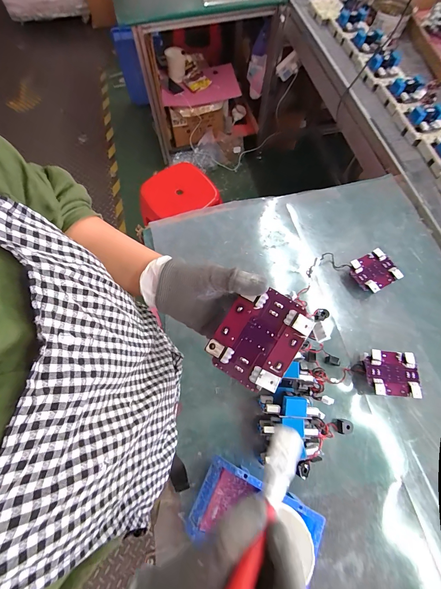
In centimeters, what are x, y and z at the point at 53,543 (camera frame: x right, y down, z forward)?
(-9.4, 14.0, 15.2)

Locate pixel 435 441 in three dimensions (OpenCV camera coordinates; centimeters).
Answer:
(39.0, 26.8, 49.1)

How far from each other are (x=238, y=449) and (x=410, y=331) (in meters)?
0.43

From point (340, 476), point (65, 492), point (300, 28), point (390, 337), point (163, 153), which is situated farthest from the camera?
point (163, 153)

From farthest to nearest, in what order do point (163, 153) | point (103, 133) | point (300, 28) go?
1. point (103, 133)
2. point (163, 153)
3. point (300, 28)

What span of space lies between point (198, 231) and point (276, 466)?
0.56m

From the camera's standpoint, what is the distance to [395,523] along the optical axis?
0.44 metres

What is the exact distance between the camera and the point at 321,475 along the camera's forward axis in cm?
46.8

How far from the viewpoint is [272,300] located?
11.15 inches

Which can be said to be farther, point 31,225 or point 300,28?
point 300,28

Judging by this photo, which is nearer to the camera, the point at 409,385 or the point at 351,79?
the point at 409,385

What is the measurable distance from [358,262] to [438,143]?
46.7 cm

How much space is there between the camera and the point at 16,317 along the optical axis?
0.16 meters

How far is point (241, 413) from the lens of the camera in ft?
1.66

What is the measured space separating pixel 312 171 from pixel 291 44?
2.435 ft

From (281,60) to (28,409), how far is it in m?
1.70

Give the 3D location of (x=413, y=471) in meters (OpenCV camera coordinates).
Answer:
(0.339, 0.309, 0.474)

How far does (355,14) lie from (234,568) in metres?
1.46

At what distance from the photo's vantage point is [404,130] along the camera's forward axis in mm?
781

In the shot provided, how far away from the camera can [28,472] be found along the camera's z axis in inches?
5.85

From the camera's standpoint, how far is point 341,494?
0.45 meters

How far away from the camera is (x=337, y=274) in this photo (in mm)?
625

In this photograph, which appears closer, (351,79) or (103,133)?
(351,79)
